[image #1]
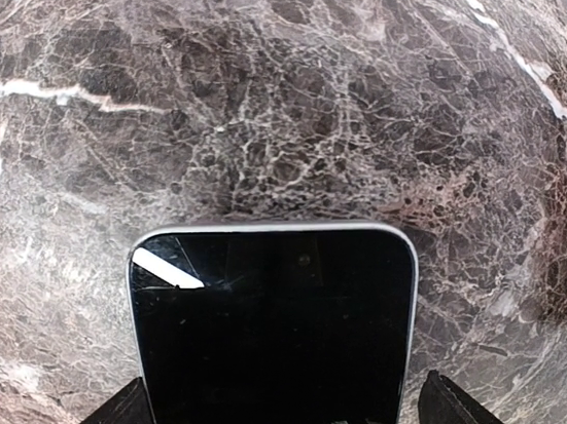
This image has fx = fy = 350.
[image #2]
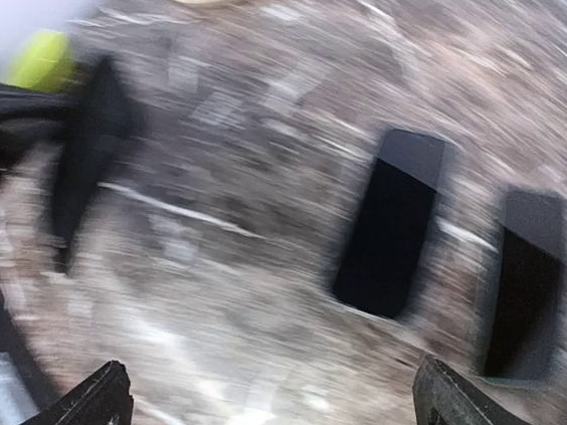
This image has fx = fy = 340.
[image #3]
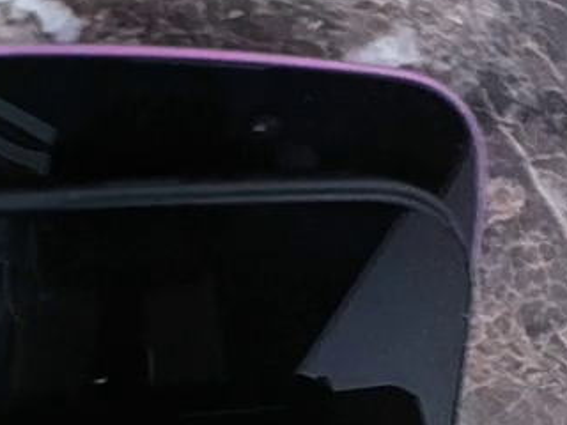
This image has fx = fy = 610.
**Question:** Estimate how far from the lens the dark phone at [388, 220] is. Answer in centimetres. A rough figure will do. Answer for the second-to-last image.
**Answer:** The camera is 24 centimetres from the dark phone at [388, 220].

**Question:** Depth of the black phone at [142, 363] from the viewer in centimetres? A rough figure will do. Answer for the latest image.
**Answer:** I'd estimate 7 centimetres.

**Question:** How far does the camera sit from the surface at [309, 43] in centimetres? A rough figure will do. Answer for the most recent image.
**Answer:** 9 centimetres.

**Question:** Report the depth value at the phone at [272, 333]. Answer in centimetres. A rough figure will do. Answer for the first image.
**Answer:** Depth: 8 centimetres.

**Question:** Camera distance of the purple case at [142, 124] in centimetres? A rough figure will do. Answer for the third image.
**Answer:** Depth: 8 centimetres.

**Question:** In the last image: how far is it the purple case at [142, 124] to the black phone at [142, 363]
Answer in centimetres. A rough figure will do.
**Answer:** Somewhere around 3 centimetres.

